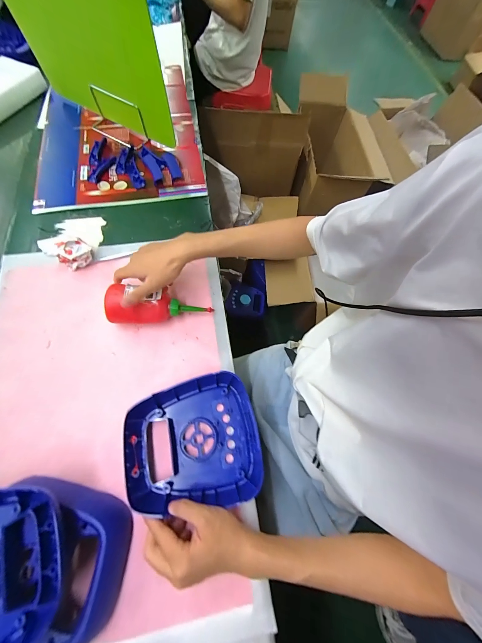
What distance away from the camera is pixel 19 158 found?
619mm

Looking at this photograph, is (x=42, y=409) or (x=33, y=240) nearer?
(x=42, y=409)

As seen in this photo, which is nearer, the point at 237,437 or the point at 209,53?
the point at 237,437

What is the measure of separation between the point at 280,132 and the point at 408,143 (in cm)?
77.1

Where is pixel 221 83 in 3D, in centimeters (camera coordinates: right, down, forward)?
(-9.4, -112.9, 115.7)

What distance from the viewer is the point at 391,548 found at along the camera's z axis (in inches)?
13.14

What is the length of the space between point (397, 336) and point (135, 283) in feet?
1.288

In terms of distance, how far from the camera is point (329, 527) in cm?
48.3

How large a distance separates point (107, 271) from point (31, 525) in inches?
14.77

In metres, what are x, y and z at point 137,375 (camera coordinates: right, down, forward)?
(-0.171, 0.087, 0.431)

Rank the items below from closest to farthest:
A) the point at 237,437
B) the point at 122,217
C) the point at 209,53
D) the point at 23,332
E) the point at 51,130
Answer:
the point at 237,437 → the point at 23,332 → the point at 122,217 → the point at 51,130 → the point at 209,53

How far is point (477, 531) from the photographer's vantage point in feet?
0.690

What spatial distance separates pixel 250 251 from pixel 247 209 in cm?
73.3

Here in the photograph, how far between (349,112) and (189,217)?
1.300m

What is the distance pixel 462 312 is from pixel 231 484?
346mm

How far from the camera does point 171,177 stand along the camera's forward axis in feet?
1.933

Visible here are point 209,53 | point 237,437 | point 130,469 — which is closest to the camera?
point 130,469

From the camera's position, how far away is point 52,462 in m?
0.369

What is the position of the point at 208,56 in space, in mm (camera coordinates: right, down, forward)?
(-140, -1131, 1035)

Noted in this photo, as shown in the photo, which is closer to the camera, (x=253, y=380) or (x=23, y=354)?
(x=23, y=354)

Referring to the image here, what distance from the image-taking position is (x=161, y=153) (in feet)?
2.010

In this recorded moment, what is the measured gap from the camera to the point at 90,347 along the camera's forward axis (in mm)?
442

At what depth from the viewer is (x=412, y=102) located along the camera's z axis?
1281mm
